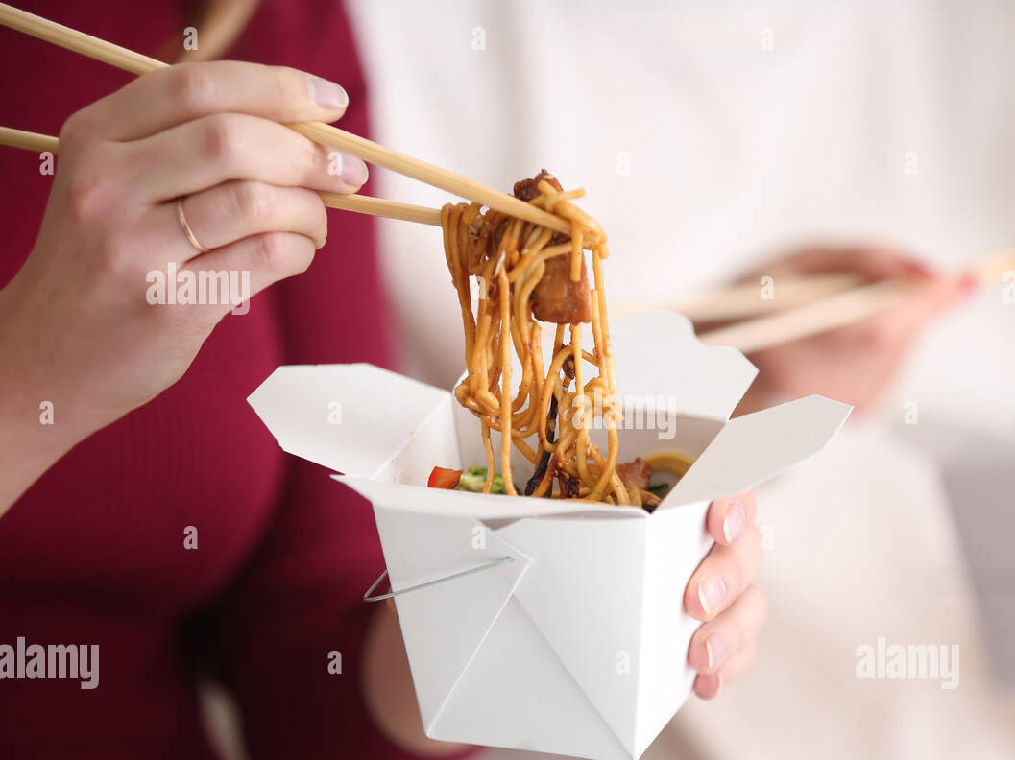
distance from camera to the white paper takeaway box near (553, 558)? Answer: 37.9 centimetres
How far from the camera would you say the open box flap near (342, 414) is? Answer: 42.0 centimetres
